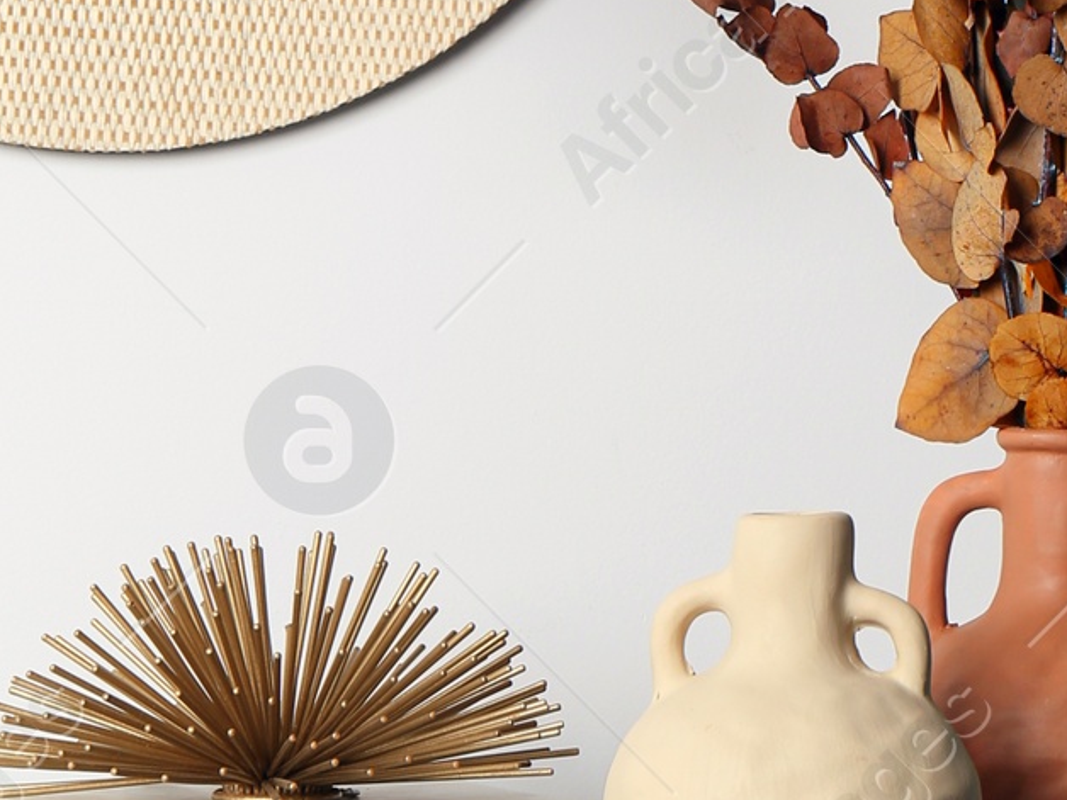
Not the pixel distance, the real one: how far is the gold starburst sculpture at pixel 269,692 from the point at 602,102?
0.27 m
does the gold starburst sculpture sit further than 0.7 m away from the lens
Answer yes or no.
Yes
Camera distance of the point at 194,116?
1.45 m
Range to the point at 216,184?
1.46 m
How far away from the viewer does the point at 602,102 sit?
1.47 m
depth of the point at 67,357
1.46 m
